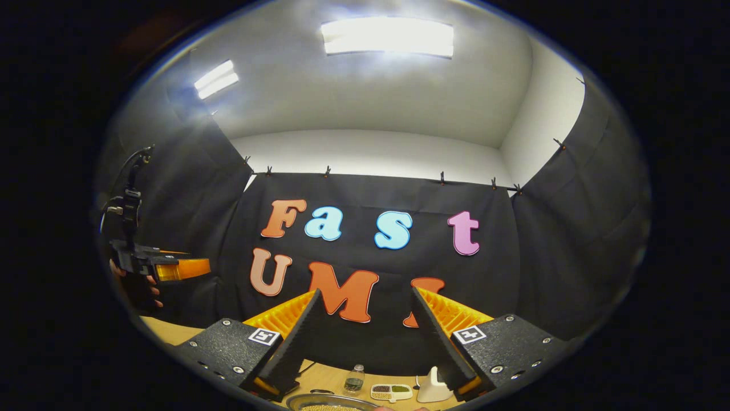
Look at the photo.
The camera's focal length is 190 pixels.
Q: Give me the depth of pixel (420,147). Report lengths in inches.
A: About 94 inches.
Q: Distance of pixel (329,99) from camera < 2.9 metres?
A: Yes.
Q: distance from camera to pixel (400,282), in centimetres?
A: About 76 centimetres.
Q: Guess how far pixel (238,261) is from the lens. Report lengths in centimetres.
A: About 80 centimetres.
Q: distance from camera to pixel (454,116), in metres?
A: About 1.96 metres.
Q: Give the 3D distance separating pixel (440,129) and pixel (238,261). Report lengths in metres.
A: About 2.89 metres.
